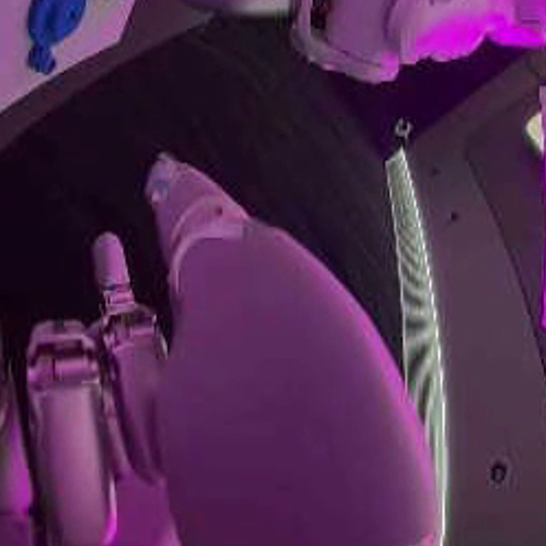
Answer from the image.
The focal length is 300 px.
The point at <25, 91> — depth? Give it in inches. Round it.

around 8 inches

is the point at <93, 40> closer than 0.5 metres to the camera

yes

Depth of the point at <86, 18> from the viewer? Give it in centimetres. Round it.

around 22 centimetres

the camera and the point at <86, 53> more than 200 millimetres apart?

yes

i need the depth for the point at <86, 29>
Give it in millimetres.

around 230 millimetres

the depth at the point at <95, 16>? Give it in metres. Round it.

around 0.23 metres

